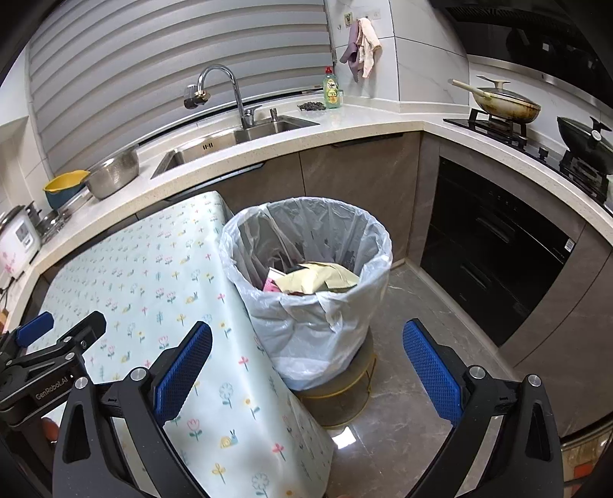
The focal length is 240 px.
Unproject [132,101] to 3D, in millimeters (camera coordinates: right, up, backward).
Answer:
(-831, 739, -701)

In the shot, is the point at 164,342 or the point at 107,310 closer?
the point at 164,342

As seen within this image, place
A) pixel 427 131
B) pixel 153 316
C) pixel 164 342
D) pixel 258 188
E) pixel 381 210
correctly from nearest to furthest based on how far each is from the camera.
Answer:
pixel 164 342
pixel 153 316
pixel 258 188
pixel 427 131
pixel 381 210

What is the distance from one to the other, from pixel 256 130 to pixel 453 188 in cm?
85.8

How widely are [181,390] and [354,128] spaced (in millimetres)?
750

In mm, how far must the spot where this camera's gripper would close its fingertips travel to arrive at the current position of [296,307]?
134

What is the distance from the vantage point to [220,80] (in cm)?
85.6

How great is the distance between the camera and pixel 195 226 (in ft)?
1.449

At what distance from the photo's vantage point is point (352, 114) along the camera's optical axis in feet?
2.667

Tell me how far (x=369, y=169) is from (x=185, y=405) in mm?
820

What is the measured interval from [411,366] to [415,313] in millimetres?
274

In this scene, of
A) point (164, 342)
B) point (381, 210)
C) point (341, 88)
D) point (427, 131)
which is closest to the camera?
point (164, 342)

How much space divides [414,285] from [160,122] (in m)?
1.526

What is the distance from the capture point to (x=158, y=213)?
53.9 cm

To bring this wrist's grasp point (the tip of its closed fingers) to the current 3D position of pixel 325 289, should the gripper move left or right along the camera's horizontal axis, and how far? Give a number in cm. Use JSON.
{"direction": "right", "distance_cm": 2.6}

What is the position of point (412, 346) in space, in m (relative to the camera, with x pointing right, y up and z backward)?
(0.048, -0.042, -0.098)

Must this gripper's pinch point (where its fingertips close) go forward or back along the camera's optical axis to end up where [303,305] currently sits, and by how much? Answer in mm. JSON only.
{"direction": "forward", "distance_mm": 130}

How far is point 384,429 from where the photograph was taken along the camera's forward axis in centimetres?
68.1

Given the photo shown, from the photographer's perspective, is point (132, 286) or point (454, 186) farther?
point (454, 186)

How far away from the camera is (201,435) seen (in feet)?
0.537

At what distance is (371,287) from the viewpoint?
0.278 metres

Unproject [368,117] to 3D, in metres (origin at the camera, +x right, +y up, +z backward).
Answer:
(0.223, 0.519, -0.751)

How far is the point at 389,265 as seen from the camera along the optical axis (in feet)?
0.982

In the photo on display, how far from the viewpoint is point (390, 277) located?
3.989 ft

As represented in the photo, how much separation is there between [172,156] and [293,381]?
97.8cm

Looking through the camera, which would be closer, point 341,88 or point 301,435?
point 301,435

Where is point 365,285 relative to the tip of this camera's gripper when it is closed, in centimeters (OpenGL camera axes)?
(6.5, 0.5, -14.1)
